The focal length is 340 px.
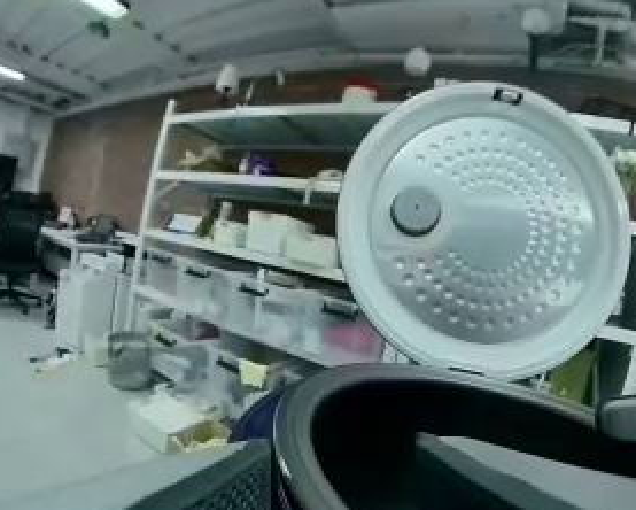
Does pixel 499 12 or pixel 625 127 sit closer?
pixel 625 127

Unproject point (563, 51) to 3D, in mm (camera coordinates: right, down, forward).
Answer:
(1437, -1231, 1623)

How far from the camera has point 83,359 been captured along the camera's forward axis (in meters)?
2.224

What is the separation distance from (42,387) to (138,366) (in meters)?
0.613

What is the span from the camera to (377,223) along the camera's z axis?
0.296 meters

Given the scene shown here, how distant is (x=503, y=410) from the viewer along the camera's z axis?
16.5 cm

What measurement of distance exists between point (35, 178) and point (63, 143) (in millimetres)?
761

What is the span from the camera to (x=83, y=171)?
13.689 ft

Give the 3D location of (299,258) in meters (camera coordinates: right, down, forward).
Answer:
(-0.090, 0.017, 1.685)

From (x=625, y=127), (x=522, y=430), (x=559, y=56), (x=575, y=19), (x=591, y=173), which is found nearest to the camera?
(x=522, y=430)

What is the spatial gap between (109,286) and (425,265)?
297.8 cm

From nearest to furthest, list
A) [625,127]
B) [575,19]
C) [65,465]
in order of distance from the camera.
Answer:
[625,127]
[65,465]
[575,19]

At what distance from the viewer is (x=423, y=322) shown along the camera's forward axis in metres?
0.280

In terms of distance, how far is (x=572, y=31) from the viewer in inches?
59.60

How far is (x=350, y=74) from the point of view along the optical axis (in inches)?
94.53

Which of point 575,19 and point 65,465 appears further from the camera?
point 575,19

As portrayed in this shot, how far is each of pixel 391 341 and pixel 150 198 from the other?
8.259 ft

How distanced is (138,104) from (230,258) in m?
2.859

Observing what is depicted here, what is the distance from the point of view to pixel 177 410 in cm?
164.3

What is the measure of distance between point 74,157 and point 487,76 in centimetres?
515.6

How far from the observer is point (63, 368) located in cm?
200.0

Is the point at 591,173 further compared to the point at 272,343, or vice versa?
the point at 272,343

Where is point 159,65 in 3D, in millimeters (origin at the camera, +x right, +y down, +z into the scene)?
(-1827, -2177, 3558)
